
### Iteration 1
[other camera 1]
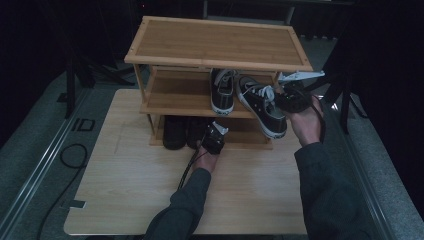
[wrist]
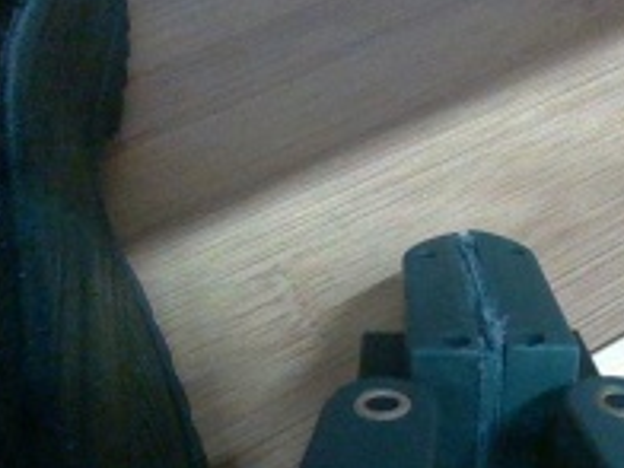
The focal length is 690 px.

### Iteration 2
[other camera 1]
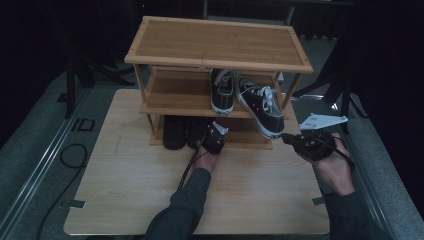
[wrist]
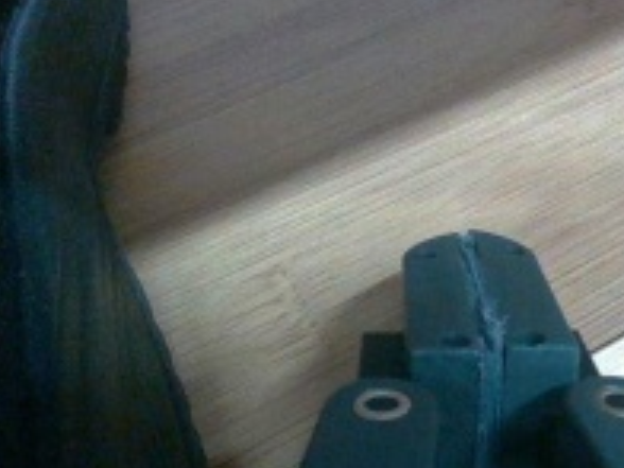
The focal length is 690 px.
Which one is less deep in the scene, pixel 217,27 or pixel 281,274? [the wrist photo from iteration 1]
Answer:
Pixel 281,274
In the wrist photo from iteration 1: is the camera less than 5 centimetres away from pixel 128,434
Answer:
No
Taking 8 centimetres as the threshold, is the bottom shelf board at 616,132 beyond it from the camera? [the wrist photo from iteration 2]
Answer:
Yes
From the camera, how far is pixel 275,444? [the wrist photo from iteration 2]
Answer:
10.9 centimetres
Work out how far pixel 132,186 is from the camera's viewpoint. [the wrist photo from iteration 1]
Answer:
14.3 centimetres
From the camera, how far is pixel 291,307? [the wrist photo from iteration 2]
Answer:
12.2 centimetres
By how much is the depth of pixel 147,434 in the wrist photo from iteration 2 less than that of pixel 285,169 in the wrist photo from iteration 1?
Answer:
4.8 centimetres
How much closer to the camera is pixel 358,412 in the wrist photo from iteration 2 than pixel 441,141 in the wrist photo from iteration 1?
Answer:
6.8 centimetres
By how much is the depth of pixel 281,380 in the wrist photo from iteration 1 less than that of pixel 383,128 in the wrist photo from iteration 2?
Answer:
2.6 centimetres
